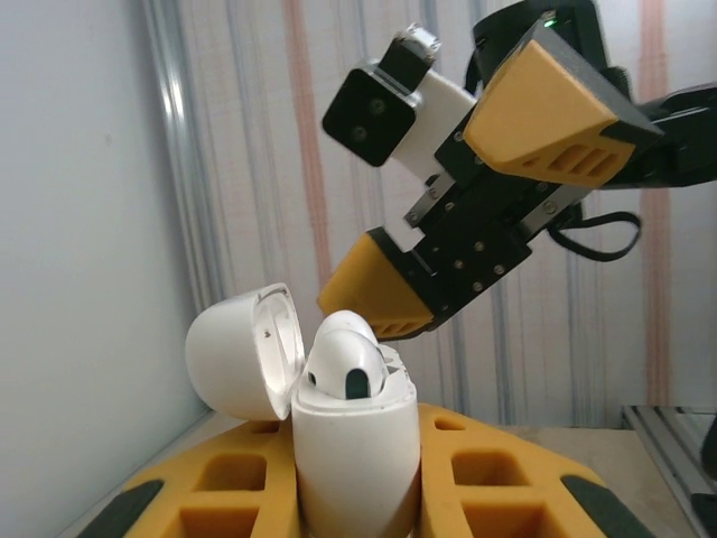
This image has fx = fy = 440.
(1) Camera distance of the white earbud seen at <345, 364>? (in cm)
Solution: 6.9 cm
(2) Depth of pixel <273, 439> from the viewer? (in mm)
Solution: 75 mm
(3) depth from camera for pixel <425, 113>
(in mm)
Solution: 225 mm
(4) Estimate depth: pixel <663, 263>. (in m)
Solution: 0.646 m
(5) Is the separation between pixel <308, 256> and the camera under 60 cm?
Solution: no
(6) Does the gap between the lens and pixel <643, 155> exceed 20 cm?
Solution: yes
